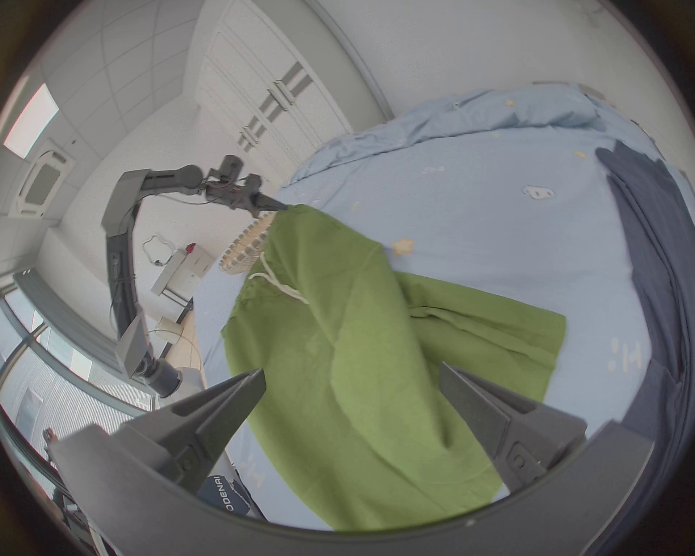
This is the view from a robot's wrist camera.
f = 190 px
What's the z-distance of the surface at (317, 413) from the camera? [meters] 0.180 m.
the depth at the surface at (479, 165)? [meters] Maybe 0.291 m.
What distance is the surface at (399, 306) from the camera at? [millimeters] Approximately 171 mm.
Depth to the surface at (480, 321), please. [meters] It's about 0.148 m away.
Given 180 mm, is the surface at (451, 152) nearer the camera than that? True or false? False
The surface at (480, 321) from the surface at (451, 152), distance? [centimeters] It's about 43.4 cm.
